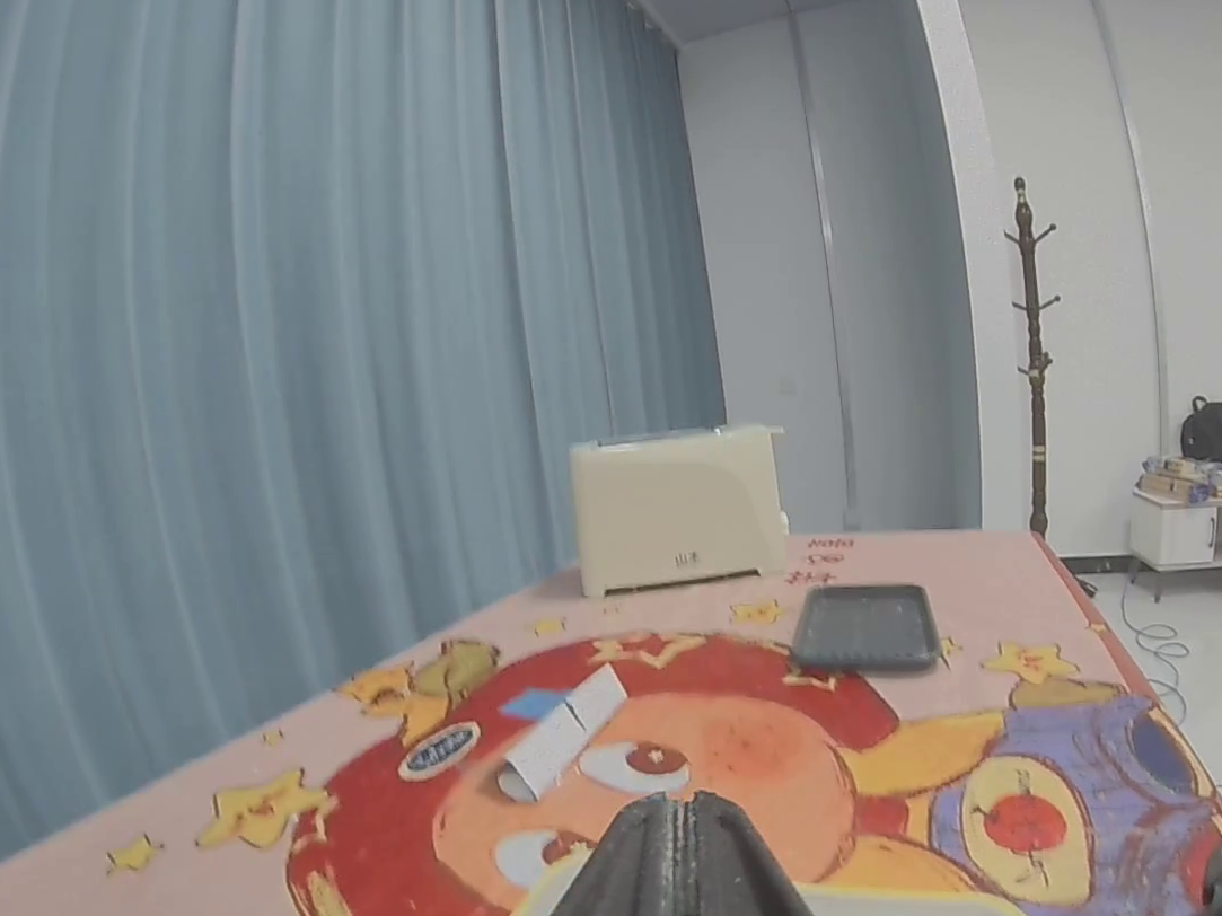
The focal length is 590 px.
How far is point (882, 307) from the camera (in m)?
2.601
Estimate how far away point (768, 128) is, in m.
2.621
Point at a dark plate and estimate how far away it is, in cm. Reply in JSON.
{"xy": [867, 624], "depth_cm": 44.9}
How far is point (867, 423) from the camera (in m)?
2.736
